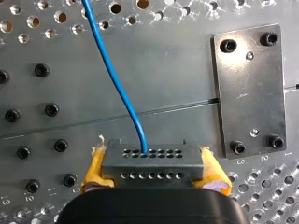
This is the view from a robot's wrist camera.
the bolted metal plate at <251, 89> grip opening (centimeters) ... 5.1
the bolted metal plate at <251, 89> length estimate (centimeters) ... 9.8
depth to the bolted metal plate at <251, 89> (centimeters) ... 21.9
